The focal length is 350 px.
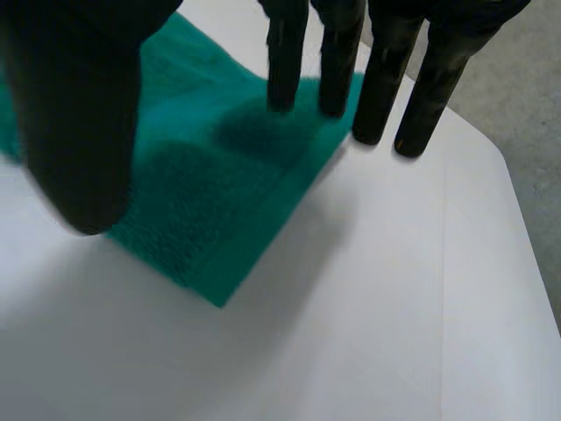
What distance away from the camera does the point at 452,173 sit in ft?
1.233

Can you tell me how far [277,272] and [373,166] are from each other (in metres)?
0.157

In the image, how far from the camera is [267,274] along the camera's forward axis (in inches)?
6.94

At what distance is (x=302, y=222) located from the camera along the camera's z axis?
21.0 cm

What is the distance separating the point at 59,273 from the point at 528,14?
2.117ft

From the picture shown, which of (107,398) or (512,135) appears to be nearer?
(107,398)

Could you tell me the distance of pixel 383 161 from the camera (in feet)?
1.008

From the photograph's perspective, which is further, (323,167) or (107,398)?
(323,167)

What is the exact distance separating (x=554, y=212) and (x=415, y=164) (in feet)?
1.517

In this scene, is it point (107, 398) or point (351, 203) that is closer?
point (107, 398)

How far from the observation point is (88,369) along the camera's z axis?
0.390 feet

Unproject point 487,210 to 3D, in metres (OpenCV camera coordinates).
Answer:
(0.221, 0.003, 0.360)

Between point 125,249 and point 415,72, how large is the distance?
57.8cm

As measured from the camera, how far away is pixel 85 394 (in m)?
0.115

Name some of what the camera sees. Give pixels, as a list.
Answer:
- towel (220, 175)

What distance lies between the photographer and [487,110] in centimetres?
57.3

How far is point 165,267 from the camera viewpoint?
154 millimetres

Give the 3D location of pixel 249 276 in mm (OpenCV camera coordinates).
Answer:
(-14, 34, 170)
